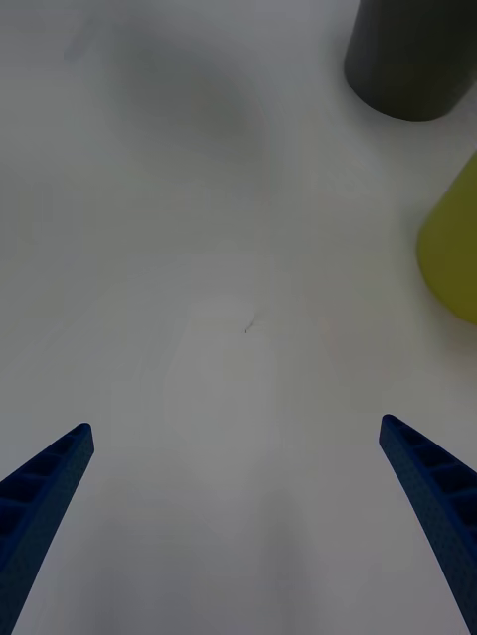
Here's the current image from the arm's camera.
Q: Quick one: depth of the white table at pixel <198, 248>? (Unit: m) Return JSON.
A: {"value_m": 0.378}
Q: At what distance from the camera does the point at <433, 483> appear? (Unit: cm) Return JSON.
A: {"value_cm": 12.1}
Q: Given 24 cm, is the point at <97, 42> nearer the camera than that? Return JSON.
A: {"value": false}
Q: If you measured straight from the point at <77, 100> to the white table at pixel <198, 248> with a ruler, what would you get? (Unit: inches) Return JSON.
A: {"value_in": 9.2}
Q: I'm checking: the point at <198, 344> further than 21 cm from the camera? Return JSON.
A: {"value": true}
